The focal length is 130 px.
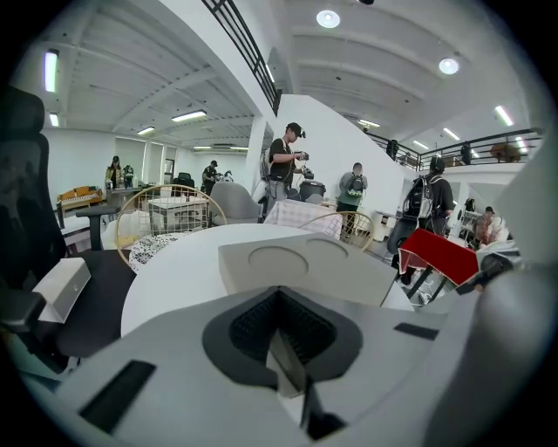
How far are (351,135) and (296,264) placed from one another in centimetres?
406.0

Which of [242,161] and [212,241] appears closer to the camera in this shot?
[212,241]

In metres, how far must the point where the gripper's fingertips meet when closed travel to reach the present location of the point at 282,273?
0.04

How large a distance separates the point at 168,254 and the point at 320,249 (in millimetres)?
273

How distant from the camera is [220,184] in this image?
0.86 meters

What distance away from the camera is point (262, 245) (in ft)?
0.65

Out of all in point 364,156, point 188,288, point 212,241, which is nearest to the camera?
point 188,288

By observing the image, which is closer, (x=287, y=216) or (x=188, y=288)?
(x=188, y=288)

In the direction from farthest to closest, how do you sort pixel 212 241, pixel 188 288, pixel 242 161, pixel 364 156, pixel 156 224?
pixel 242 161, pixel 364 156, pixel 156 224, pixel 212 241, pixel 188 288

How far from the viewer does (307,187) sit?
277.5cm

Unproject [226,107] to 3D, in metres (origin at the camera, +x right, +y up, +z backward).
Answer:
(-1.262, 2.775, -2.469)

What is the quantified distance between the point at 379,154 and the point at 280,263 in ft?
13.92

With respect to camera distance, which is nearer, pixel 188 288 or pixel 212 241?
pixel 188 288

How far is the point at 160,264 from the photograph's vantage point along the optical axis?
0.545 ft

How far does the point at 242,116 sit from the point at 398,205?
4.98m

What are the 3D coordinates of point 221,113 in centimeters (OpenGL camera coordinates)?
(-150.2, 288.7, -276.1)

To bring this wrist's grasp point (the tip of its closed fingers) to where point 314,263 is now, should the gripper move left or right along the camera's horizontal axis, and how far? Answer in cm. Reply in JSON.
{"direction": "right", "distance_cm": 4.2}

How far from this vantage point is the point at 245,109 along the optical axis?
2593mm

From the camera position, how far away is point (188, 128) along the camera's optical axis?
3288 millimetres

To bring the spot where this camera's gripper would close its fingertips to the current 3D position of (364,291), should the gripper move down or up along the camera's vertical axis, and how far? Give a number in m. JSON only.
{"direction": "down", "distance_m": 0.026}

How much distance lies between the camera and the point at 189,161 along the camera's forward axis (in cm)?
492.4

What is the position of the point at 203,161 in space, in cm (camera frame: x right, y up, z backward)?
(-321.1, 263.8, -492.5)

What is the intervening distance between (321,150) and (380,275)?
366.9cm

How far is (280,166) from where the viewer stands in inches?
56.95

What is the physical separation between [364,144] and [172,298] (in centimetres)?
422.9

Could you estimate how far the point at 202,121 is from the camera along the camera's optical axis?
3141 mm

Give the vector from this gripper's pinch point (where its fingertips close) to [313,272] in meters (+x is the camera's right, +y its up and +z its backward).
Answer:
(0.035, -0.009, -0.045)
